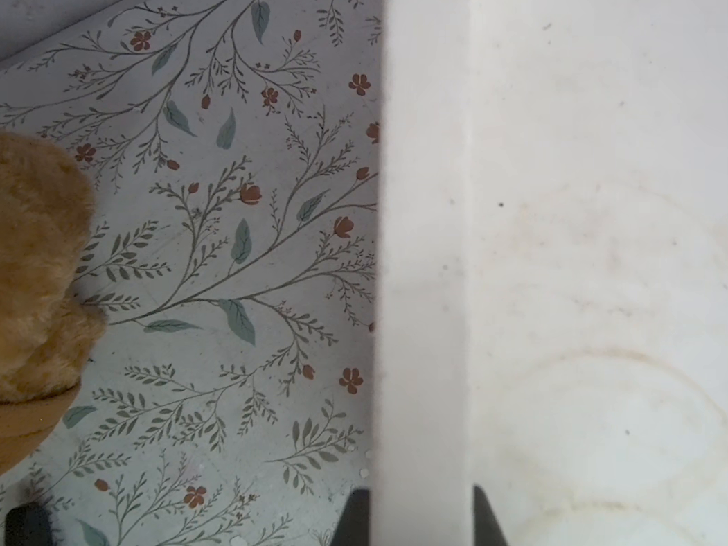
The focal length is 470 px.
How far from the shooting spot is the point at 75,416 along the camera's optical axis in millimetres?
359

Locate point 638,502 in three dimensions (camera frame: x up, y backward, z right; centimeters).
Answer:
(-4.9, -10.0, 6.3)

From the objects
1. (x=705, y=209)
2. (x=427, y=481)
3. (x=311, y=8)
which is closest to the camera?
(x=427, y=481)

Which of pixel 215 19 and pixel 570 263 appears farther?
pixel 215 19

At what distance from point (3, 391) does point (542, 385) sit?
30.5 cm

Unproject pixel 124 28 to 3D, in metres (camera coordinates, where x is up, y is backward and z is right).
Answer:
(0.178, -0.385, -0.180)

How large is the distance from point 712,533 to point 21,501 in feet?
1.338

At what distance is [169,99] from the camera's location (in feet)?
1.226

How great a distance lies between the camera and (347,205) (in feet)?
1.136

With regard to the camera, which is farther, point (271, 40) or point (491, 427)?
point (271, 40)

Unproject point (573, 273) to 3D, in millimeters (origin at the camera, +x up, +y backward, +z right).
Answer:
(0, -105, 50)

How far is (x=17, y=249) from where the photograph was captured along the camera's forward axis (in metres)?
0.261

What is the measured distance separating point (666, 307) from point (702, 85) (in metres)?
0.054

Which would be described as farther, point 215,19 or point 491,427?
point 215,19

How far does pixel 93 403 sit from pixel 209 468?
0.298 feet

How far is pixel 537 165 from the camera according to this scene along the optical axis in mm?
108

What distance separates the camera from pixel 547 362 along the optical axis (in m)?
0.105

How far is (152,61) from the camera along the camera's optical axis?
1.243 feet

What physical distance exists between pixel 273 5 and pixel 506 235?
338 mm

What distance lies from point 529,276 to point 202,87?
1.101 ft

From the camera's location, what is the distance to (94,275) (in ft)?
1.203

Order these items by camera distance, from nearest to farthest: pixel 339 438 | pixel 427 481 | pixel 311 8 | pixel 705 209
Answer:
pixel 427 481, pixel 705 209, pixel 339 438, pixel 311 8

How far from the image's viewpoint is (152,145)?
1.220 feet
